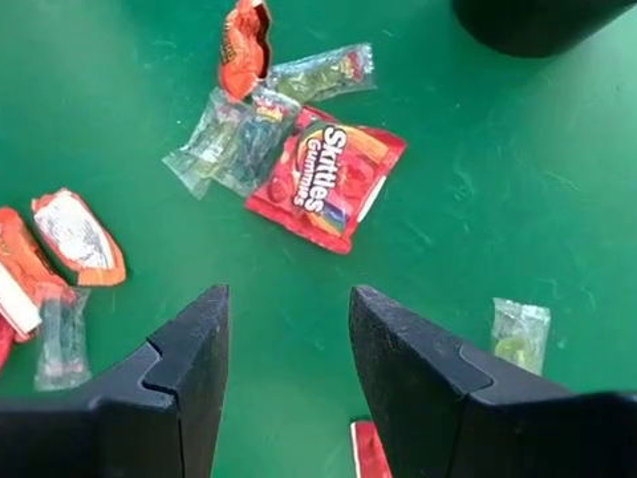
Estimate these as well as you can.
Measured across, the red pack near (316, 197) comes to 6.9 cm.
